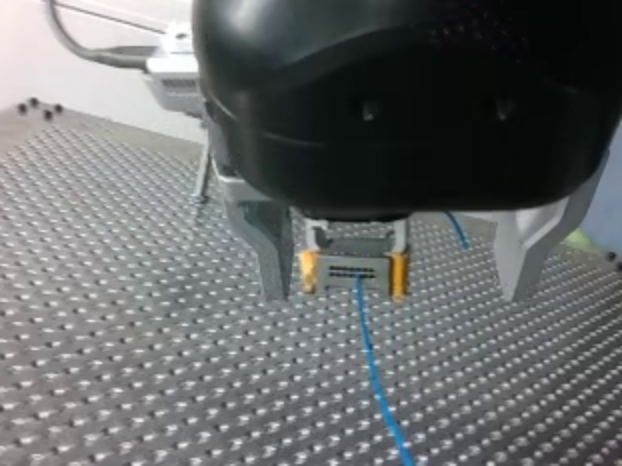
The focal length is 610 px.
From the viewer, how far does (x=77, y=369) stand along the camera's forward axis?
39.3 cm

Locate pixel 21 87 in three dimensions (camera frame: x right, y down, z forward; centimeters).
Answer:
(-58.5, -29.5, 128.3)

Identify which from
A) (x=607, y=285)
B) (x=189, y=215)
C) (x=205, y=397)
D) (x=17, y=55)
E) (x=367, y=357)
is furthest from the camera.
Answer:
(x=17, y=55)

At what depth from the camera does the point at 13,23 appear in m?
1.226

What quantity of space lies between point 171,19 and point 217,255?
810mm

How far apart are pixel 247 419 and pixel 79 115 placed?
0.533m

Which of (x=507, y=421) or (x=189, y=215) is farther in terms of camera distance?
(x=189, y=215)

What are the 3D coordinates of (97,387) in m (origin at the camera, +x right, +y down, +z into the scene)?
(-0.131, 0.095, 0.383)

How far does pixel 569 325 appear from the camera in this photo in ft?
1.986

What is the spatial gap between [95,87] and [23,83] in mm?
143

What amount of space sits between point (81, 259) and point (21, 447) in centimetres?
19.5

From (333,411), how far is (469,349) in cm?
16.6

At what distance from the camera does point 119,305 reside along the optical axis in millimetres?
462

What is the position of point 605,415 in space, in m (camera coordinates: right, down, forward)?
(0.240, 0.149, 0.482)

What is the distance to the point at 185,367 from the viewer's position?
0.416m

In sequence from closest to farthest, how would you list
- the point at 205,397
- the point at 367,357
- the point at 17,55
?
the point at 205,397 → the point at 367,357 → the point at 17,55

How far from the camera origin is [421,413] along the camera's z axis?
431mm

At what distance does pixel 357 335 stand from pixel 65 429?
23.2cm

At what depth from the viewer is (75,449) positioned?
34.0 centimetres

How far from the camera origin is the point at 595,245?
2.853 feet

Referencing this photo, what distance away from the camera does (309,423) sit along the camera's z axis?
397mm

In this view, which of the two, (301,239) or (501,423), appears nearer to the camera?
(501,423)

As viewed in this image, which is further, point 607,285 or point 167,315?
point 607,285
